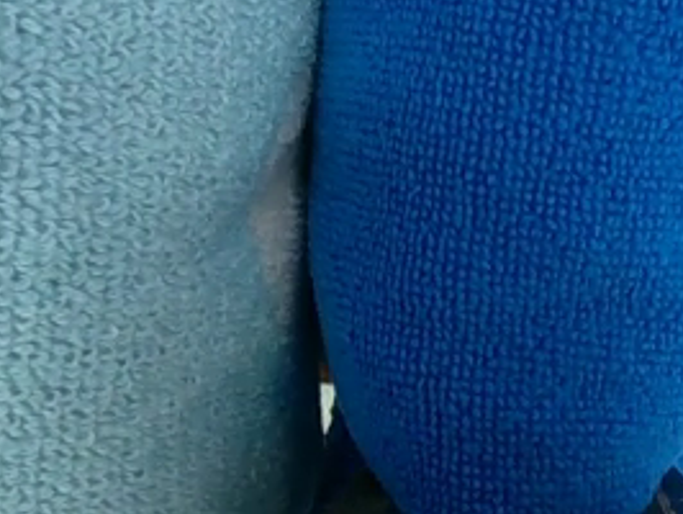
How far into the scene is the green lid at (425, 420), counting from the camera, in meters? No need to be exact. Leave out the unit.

not in frame

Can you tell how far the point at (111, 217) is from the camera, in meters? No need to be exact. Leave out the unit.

0.10

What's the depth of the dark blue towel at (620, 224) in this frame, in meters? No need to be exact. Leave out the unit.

0.10

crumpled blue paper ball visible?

no

